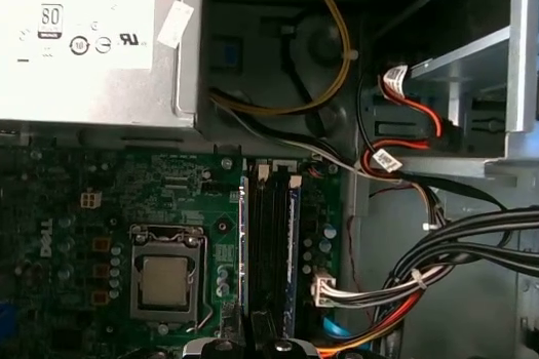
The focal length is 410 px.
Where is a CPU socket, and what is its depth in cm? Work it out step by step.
Pixel: (170, 255)
Opposite edges: (168, 226), (168, 323)
Size in pixels = 323 - 226 = 97 px
Physical size ≈ 6.6 cm
Distance from the camera = focal length · physical size / size in pixels = 410 · 6.6 / 97 = 27.9 cm
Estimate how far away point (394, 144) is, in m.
0.232
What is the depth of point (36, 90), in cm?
13.8
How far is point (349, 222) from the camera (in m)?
0.288
